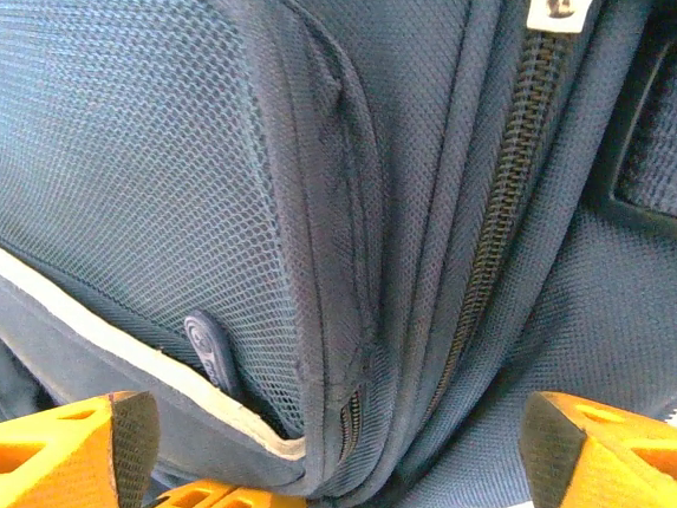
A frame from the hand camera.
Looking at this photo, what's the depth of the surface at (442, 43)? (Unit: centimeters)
It's roughly 7.7 cm from the lens.
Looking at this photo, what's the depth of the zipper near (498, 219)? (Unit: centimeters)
It's roughly 9.3 cm from the lens.
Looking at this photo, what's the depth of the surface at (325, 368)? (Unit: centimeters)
It's roughly 9.7 cm from the lens.
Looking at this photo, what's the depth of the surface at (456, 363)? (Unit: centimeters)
It's roughly 11.1 cm from the lens.
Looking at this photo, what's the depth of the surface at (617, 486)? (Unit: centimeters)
It's roughly 6.5 cm from the lens.
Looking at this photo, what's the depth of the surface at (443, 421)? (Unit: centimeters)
It's roughly 12.0 cm from the lens.
